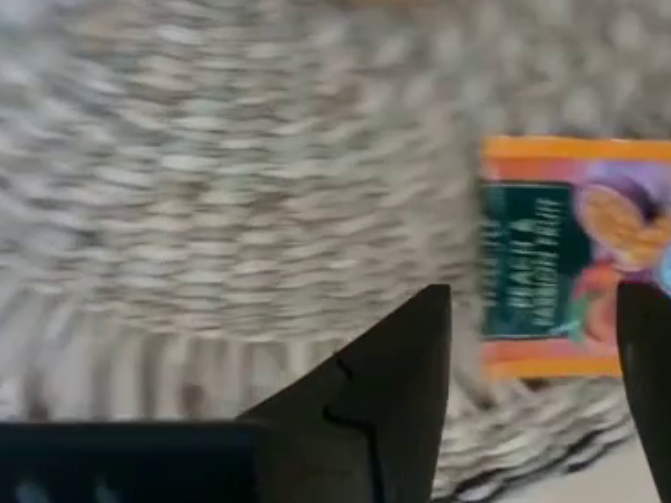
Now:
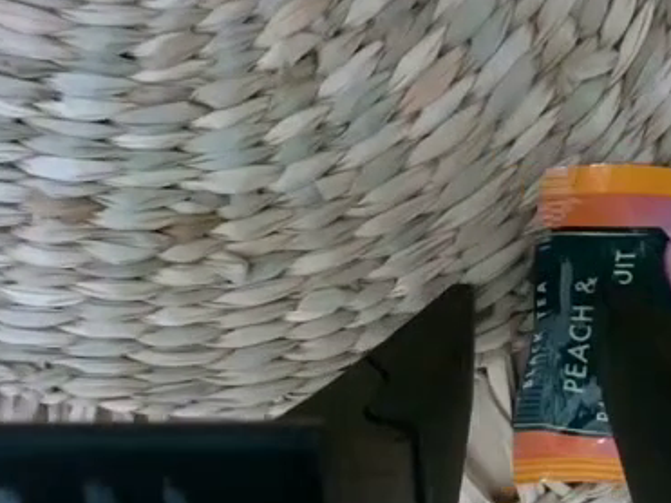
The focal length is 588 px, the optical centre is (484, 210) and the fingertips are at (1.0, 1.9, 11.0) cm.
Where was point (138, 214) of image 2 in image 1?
[232, 193]
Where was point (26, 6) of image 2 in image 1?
[172, 58]
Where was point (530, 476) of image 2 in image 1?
[502, 375]
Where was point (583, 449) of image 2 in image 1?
[538, 352]
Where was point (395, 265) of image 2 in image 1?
[407, 227]
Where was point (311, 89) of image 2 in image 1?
[353, 108]
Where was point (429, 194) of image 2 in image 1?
[430, 177]
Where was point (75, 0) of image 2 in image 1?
[201, 53]
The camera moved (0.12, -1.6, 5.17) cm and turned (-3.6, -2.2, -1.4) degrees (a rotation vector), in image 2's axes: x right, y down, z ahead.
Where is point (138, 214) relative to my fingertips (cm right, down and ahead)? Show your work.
Same point in image 1: (232, 193)
Lens distortion: small
Corrected for the turn = (232, 193) rotated by (3.6, 2.2, 1.4) degrees = (258, 151)
Shift in x = 258 − 138 = 120 px
Pixels from centre = 258 − 484 = -226 px
Depth = (focal length × move right − pixels from centre × move ahead) ÷ shift = (588 × 0.12 − (-226) × 5.17) ÷ 120 = (70.56 − (-1168.42)) ÷ 120 = 1238.98 ÷ 120 = 10.3 cm
Right of the camera = (x − centre x) × depth ÷ focal length = (138 − 484) × 10.3 ÷ 588 = -6.1 cm
Down from the camera = (y − centre y) × depth ÷ focal length = (214 − 210) × 10.3 ÷ 588 = 0.1 cm
Offset = (right, down, depth) − fingertips = (-6.1, 0.1, 10.3) − (1.0, 1.9, 11.0) = (-7.1, -1.8, -0.7) cm
Between the fingers? no
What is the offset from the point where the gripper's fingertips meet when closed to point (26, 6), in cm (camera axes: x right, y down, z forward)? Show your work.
Same point in image 1: (172, 58)
Lens distortion: small
Corrected for the turn = (172, 58) rotated by (3.6, 2.2, 1.4) degrees = (199, 14)
Shift in x = 199 − 26 = 173 px
Pixels from centre = 199 − 484 = -285 px
Depth = (focal length × move right − pixels from centre × move ahead) ÷ shift = (588 × 0.12 − (-285) × 5.17) ÷ 173 = (70.56 − (-1473.45)) ÷ 173 = 1544.01 ÷ 173 = 8.9 cm
Right of the camera = (x − centre x) × depth ÷ focal length = (26 − 484) × 8.9 ÷ 588 = -6.9 cm
Down from the camera = (y − centre y) × depth ÷ focal length = (6 − 210) × 8.9 ÷ 588 = -3.1 cm
Offset = (right, down, depth) − fingertips = (-6.9, -3.1, 8.9) − (1.0, 1.9, 11.0) = (-7.9, -5.0, -2.1) cm
Between the fingers? no
